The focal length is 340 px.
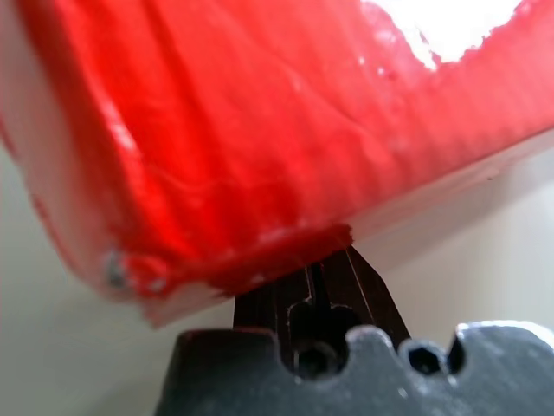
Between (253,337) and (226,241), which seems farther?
(226,241)

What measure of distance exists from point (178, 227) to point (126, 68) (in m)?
0.04

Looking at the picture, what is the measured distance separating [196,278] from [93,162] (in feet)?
0.12

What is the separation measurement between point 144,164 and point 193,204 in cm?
1.4

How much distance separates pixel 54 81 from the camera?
0.08m

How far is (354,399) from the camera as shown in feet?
0.15

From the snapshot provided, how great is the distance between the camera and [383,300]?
0.07m

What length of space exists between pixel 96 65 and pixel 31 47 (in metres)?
0.02

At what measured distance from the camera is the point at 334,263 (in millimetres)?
75

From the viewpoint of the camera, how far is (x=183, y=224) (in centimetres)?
8.0

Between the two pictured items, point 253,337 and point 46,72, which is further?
point 46,72

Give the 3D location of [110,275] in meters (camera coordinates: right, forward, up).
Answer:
(-0.037, 0.077, -0.015)

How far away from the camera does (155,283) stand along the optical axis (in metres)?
0.08

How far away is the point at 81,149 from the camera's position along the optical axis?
0.08 meters

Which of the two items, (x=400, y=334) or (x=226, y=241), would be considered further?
(x=226, y=241)

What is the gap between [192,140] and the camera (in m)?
0.08

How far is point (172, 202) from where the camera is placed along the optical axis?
0.257 feet

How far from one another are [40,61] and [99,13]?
0.02 m

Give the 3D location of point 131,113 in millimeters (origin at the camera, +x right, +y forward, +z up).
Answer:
(-33, 79, 22)

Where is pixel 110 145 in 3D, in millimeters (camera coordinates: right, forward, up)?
(-37, 78, 14)
